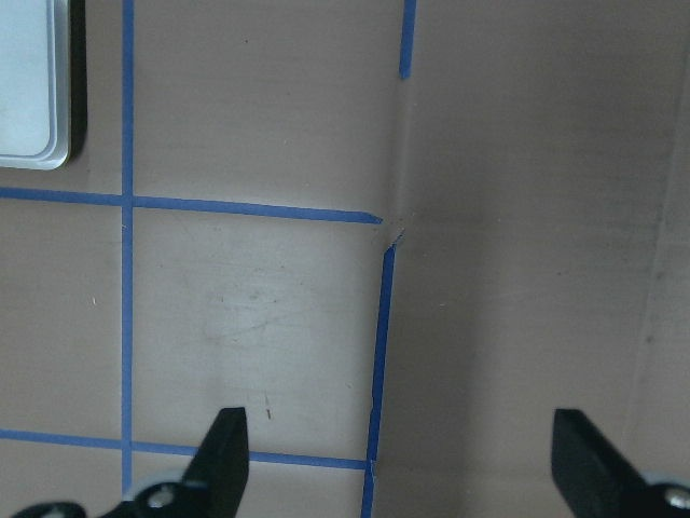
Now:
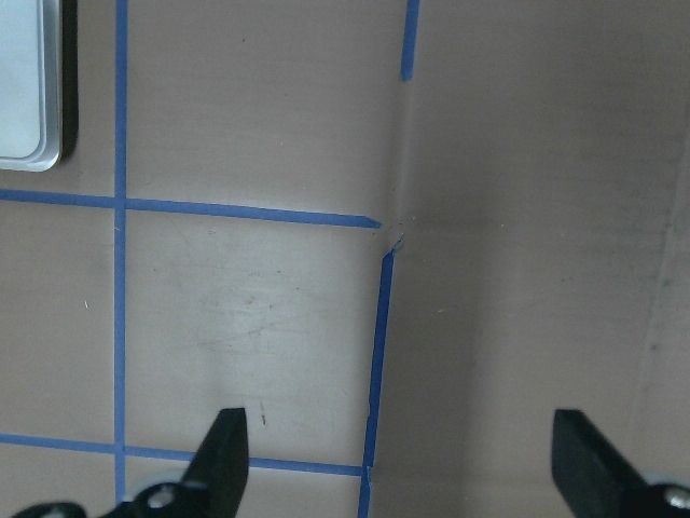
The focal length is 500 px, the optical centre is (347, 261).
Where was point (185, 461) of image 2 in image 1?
[190, 457]
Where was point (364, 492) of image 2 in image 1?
[368, 486]
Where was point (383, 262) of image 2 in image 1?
[384, 257]
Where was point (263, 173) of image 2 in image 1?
[267, 170]
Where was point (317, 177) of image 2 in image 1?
[320, 174]
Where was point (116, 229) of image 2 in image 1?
[124, 226]
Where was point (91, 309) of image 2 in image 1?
[98, 305]
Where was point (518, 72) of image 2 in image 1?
[513, 72]
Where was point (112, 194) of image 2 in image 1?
[120, 192]
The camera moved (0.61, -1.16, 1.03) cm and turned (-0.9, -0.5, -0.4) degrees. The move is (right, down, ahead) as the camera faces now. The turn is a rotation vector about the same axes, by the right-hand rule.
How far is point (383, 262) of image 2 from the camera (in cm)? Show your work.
Same point in image 1: (384, 257)
Lens distortion: small
Corrected for the turn = (384, 257) rotated by (0.9, 0.5, 0.4) degrees = (388, 249)
Shift in y = 249 - 262 = -13 px
Pixels from centre = 249 - 261 = -12 px
Depth = (focal length · move down - pixels from centre · move ahead) / shift = (500 · (-1.16) - (-12) · 1.03) / (-13) = (-580 - (-12.36)) / (-13) = -567.64 / (-13) = 43.7 cm
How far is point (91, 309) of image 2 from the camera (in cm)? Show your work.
Same point in image 1: (98, 305)
Lens distortion: small
Corrected for the turn = (98, 305) rotated by (0.9, 0.5, 0.4) degrees = (103, 295)
Shift in y = 295 - 309 = -14 px
Pixels from centre = 295 - 261 = 34 px
Depth = (focal length · move down - pixels from centre · move ahead) / shift = (500 · (-1.16) - 34 · 1.03) / (-14) = (-580 - 35.02) / (-14) = -615.02 / (-14) = 43.9 cm
